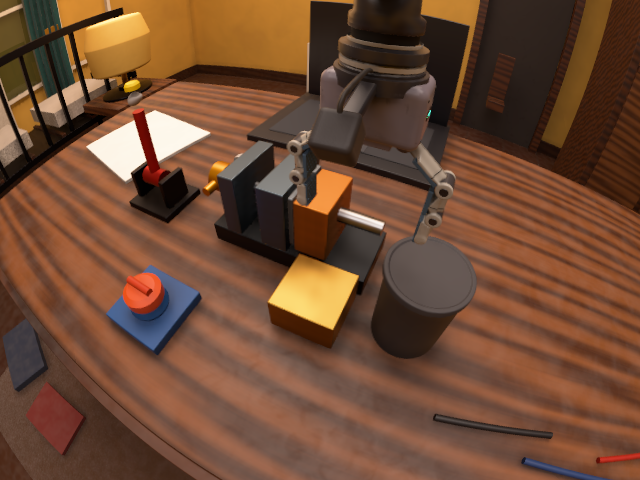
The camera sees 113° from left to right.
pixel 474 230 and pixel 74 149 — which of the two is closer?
pixel 474 230

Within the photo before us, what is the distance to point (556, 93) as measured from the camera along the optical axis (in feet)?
6.59

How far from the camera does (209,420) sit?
33.1cm

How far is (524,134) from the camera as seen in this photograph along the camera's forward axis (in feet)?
8.05

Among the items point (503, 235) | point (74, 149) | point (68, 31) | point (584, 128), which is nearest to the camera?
point (503, 235)

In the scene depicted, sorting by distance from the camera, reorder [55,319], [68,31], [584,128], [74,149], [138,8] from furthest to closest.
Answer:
[138,8]
[584,128]
[68,31]
[74,149]
[55,319]

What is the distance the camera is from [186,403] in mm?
342

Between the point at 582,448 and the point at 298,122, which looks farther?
the point at 298,122

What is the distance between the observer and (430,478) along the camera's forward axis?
287 mm

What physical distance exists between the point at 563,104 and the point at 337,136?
3.12 meters

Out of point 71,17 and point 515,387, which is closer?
point 515,387

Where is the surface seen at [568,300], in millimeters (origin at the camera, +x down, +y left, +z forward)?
(109, -448, 458)

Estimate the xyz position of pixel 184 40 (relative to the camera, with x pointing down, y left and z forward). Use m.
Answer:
(-2.407, 1.635, 3.165)

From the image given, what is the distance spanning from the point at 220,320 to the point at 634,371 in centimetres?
71.1

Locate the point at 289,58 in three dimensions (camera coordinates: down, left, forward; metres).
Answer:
(-1.907, 0.321, 3.035)

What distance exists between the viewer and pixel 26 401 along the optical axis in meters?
0.88

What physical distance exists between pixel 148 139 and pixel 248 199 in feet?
0.74

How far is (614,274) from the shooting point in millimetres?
499

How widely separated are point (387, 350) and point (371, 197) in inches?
12.66

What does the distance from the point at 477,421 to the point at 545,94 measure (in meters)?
2.90

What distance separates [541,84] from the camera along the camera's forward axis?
2.08 m

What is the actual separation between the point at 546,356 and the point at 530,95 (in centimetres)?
273.6

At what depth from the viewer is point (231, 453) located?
30.6 centimetres
